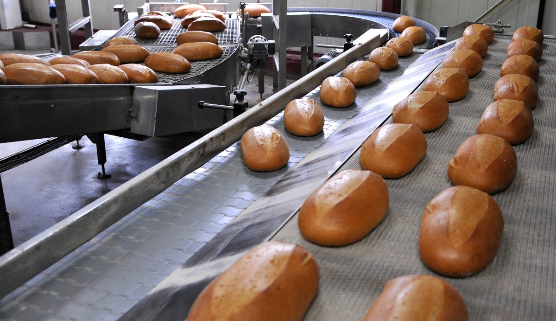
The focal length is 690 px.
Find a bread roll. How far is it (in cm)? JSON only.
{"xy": [344, 208], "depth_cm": 140.6}
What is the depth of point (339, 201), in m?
1.42
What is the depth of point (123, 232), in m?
1.50
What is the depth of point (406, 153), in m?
1.64
